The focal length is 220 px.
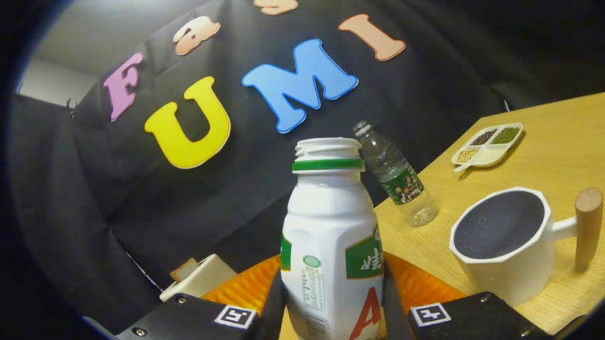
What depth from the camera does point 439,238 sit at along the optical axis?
26.6 cm

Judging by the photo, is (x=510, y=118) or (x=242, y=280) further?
(x=510, y=118)

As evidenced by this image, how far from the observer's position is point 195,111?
724mm

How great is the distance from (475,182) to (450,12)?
0.882 meters

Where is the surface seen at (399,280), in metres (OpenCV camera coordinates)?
(0.047, 0.066, 0.094)

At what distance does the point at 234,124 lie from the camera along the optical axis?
0.723 m

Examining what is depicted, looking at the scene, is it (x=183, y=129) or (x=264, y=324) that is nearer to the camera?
(x=264, y=324)

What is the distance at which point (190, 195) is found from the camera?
0.711m

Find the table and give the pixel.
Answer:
(577,136)

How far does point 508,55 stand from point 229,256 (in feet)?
4.507

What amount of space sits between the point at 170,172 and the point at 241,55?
555 mm

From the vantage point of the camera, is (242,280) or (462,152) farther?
(462,152)

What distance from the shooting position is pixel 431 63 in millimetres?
721

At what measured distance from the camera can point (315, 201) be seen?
0.336 feet

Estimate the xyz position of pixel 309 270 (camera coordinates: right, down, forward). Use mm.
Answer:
(2, 54, 96)

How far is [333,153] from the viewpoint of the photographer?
0.106 metres

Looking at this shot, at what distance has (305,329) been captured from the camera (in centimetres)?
9.9

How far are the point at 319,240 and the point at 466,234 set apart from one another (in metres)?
0.102
